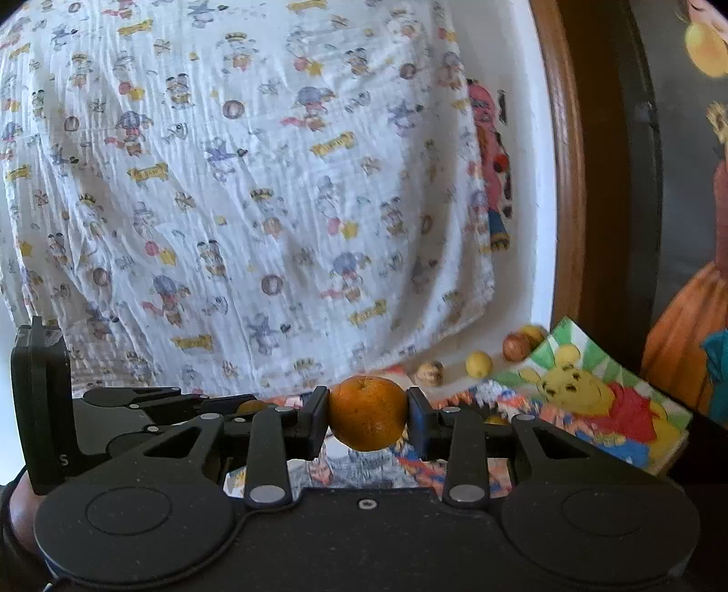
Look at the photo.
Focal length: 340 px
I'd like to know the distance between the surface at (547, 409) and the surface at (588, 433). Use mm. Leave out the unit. 97
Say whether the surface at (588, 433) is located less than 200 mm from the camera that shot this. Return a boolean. false
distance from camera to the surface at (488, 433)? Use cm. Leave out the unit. 8.8
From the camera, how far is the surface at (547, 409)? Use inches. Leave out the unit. 19.8
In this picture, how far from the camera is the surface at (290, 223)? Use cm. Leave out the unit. 51.6
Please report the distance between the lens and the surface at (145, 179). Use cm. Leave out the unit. 42.6
